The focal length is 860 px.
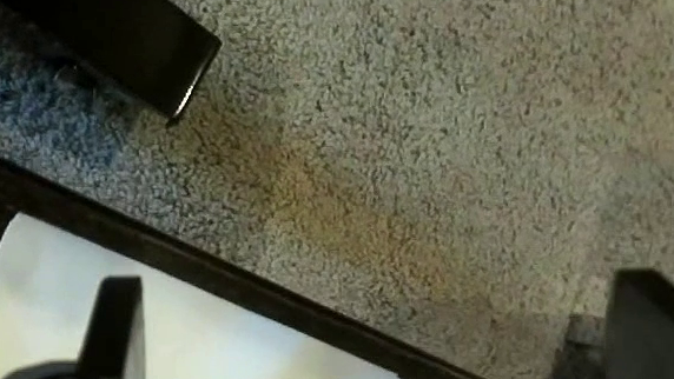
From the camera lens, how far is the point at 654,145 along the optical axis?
3.145 feet

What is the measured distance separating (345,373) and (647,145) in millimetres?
709

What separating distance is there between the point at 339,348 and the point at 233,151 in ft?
1.39

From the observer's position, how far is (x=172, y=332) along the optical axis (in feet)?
0.98

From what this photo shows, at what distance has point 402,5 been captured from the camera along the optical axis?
81.6 cm

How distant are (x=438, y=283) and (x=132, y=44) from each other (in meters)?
0.39

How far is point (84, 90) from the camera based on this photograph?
26.55 inches

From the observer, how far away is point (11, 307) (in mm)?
271

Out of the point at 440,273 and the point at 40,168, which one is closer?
the point at 40,168

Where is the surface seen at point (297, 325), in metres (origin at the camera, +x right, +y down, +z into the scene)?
(-0.015, 0.051, 0.321)

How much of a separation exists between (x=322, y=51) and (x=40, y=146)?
0.866 ft

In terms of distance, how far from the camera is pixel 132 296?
0.14 meters

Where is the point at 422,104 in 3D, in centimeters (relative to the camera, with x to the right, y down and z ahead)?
(7.7, -7.9, 82.4)

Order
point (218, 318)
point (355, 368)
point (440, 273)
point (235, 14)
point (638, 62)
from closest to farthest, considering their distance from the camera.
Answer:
point (218, 318)
point (355, 368)
point (235, 14)
point (440, 273)
point (638, 62)

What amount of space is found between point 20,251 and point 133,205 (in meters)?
0.42

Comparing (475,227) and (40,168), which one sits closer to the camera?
(40,168)

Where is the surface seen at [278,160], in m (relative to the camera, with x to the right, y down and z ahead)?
(-0.052, -0.025, 0.752)

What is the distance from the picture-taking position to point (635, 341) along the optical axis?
0.519 ft

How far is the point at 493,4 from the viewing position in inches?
34.08

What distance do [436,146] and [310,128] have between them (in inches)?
5.19

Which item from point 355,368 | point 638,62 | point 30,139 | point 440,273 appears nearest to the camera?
point 355,368

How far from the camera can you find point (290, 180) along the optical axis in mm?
756
